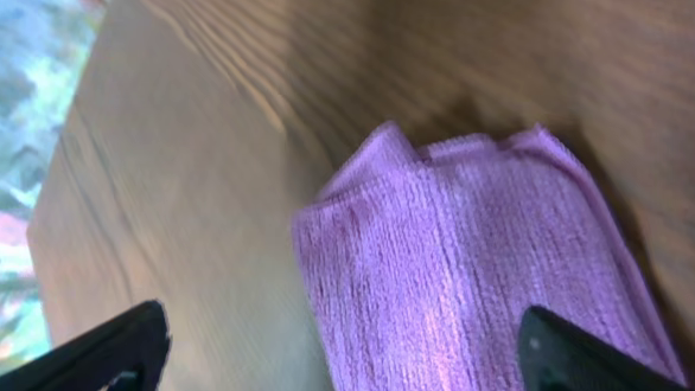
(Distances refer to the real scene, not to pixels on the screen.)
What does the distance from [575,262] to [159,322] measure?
0.134m

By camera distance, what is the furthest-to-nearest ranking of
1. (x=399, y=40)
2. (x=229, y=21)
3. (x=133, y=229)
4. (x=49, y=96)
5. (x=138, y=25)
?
(x=49, y=96)
(x=138, y=25)
(x=133, y=229)
(x=229, y=21)
(x=399, y=40)

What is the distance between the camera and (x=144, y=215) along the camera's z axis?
38.0 cm

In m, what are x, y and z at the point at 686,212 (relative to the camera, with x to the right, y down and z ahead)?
(0.120, 0.006, 0.138)

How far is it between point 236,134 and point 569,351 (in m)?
0.274

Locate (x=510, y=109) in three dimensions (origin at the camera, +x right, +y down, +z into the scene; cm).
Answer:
(7.5, -4.0, 17.8)

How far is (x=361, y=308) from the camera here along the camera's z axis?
16.6 cm

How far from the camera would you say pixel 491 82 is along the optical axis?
18.4 cm

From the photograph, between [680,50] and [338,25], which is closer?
[680,50]

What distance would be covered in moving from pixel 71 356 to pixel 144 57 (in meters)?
0.443

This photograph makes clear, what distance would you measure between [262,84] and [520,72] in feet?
0.603

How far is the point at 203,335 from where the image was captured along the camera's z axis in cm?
29.9

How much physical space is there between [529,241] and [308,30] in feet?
0.669

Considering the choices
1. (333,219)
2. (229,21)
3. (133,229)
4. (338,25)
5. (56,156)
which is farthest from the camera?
(56,156)

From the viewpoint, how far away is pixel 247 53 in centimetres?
30.6

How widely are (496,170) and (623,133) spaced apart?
5.2 centimetres

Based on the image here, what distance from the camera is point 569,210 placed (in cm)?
14.4

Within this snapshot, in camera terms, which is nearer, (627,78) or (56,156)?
(627,78)

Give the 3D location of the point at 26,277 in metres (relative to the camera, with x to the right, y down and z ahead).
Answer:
(-0.830, 0.214, 0.967)

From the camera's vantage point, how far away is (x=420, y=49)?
0.689 feet

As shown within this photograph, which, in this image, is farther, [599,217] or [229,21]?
[229,21]

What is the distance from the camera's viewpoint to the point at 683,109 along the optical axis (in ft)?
0.464

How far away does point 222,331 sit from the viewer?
11.24 inches
